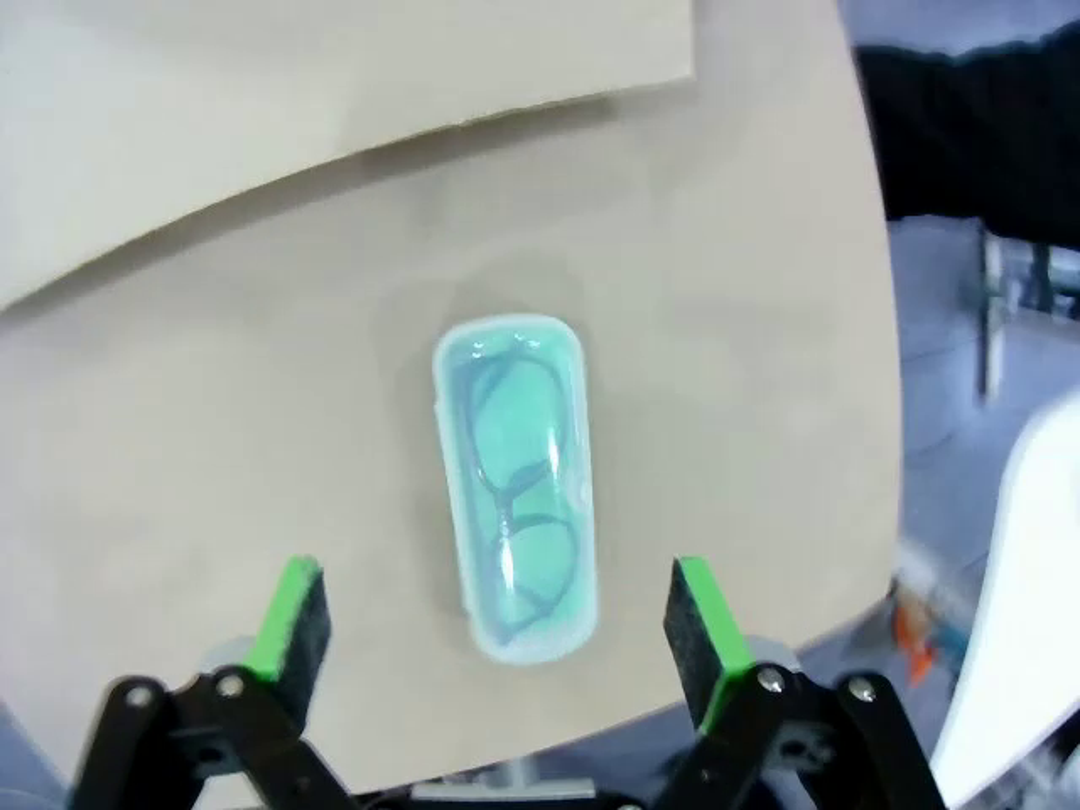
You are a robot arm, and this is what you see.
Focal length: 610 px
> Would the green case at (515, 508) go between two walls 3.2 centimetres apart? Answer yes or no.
no
